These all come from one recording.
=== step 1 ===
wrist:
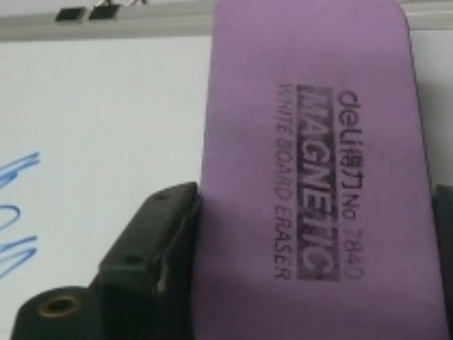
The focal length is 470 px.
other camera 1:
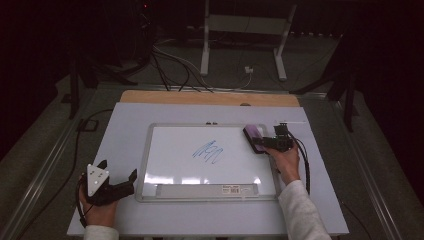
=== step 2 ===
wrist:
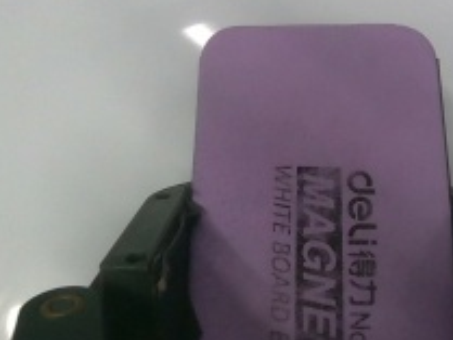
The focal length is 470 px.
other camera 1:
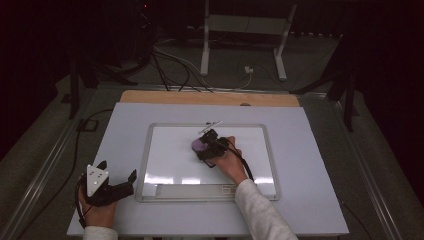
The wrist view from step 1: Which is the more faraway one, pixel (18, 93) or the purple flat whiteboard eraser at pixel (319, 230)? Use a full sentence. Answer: Of pixel (18, 93) and the purple flat whiteboard eraser at pixel (319, 230), the one sitting further away is pixel (18, 93).
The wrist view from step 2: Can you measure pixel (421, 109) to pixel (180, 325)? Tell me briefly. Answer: As the crow flies, pixel (421, 109) to pixel (180, 325) is 2.3 inches.
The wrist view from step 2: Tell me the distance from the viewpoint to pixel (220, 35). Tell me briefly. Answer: The camera is separated from pixel (220, 35) by 3.8 inches.
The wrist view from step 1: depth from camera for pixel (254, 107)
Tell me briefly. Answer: The distance between the lens and pixel (254, 107) is 4.0 inches.
